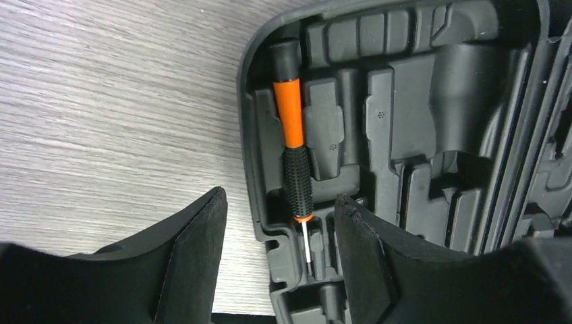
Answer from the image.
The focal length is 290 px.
(1) Who's farther from the camera here, the ribbed grip at pixel 297,167 or the screwdriver at pixel 284,48?
Solution: the ribbed grip
(2) Quick one: is the ribbed grip at pixel 297,167 under 3 cm wide? True or false?
Solution: true
